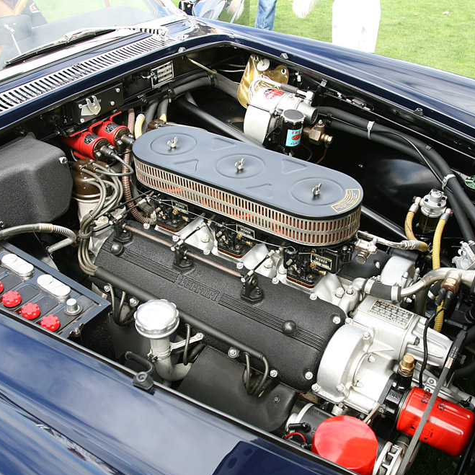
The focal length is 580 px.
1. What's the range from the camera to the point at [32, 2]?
149.4 cm
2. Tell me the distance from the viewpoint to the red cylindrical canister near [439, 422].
100.7 cm
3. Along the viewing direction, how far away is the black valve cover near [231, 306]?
117.5 cm
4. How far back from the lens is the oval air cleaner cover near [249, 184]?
114.1 cm
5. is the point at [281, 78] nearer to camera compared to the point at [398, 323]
No
